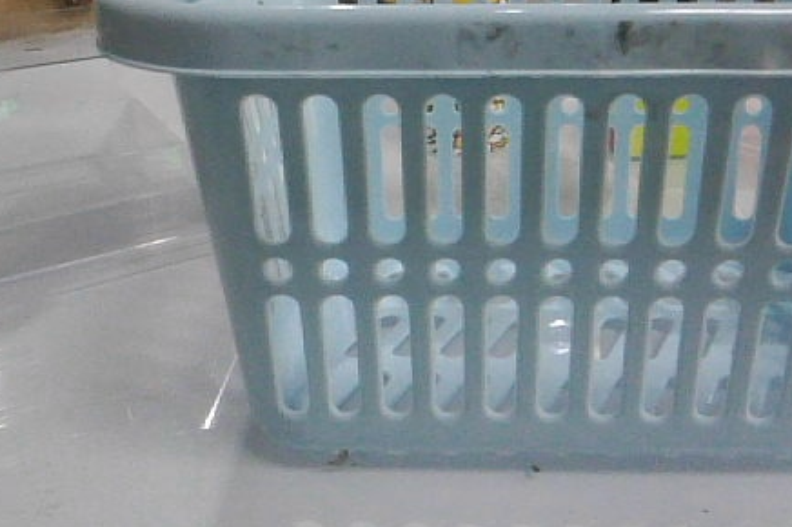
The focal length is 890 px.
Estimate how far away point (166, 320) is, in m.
0.448
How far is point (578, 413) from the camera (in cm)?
32.9
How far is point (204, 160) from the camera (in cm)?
29.4
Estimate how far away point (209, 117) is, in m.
0.283
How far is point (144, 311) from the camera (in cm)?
45.6
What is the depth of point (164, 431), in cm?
36.7
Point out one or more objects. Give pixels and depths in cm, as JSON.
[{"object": "clear acrylic display shelf", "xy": [46, 178], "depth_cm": 61.6}]
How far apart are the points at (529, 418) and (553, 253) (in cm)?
7.1
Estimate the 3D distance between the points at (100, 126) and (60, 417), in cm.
40.0
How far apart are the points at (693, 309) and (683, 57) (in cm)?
9.8
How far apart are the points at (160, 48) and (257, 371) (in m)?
0.130
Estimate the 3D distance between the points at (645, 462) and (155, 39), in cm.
23.7
